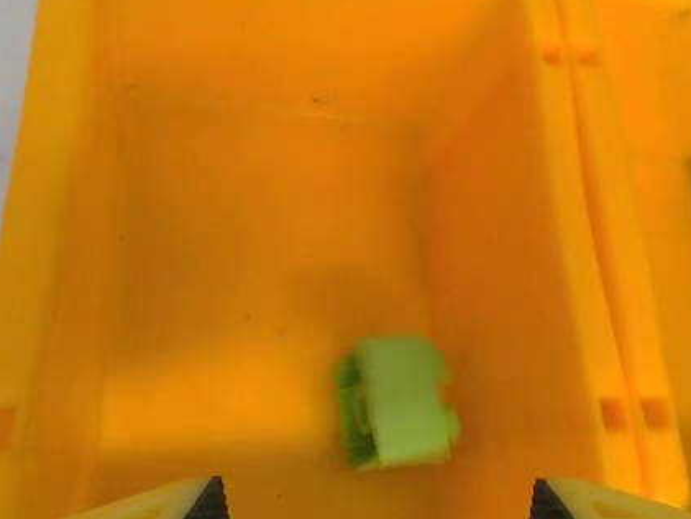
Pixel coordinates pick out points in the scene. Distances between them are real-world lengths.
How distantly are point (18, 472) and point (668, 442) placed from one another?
0.120 meters

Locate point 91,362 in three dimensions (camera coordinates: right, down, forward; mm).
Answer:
(-61, 25, 156)

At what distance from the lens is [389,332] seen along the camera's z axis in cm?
20.2

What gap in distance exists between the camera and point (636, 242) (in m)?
0.145

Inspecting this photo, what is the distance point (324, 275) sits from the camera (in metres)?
0.204

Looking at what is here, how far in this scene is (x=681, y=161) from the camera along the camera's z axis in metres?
0.256

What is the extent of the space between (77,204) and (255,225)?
77mm

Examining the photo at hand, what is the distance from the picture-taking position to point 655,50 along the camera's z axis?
0.643 feet

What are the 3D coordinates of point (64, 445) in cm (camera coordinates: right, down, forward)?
(-5.6, 3.7, 13.0)

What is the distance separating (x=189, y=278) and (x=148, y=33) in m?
0.070

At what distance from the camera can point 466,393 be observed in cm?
17.3

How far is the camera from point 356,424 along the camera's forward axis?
181 mm

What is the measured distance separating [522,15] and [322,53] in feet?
0.196

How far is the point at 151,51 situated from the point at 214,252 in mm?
61

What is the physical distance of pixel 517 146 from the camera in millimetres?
161

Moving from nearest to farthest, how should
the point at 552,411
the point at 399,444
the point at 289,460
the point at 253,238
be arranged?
the point at 552,411, the point at 399,444, the point at 289,460, the point at 253,238

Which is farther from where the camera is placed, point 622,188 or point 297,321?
point 297,321

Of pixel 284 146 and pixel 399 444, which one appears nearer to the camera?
pixel 399 444

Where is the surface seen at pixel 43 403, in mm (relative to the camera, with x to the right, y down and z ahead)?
(-52, 25, 111)

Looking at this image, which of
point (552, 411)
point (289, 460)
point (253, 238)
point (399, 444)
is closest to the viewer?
point (552, 411)

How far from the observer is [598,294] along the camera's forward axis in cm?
13.7

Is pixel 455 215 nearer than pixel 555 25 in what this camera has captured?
No
